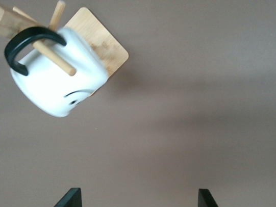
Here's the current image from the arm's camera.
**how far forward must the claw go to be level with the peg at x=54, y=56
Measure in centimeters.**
5.1 cm

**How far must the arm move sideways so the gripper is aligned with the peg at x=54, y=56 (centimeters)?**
Left by 9.2 cm

